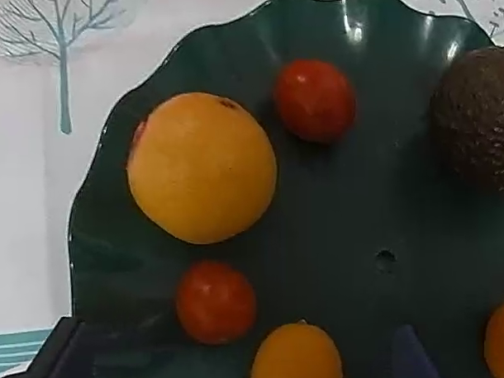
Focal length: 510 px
Q1. Which of the red tomato at (x=216, y=298) or the large yellow orange at (x=202, y=167) sits with a smaller gap to the image's lower border?
A1. the red tomato

Q2. If fog creeps into the image from the top edge, which of the red tomato at (x=216, y=298) or the large yellow orange at (x=202, y=167) is swallowed first?
A2. the large yellow orange

Q3. Which one would leave less free room on a small plate if set down on it, the red tomato at (x=216, y=298) or the large yellow orange at (x=202, y=167)?
A3. the large yellow orange

Q4. If the large yellow orange at (x=202, y=167) and the red tomato at (x=216, y=298) were moved into a crowded drawer, which would need the larger clear patch, the large yellow orange at (x=202, y=167) or the red tomato at (x=216, y=298)?
A4. the large yellow orange

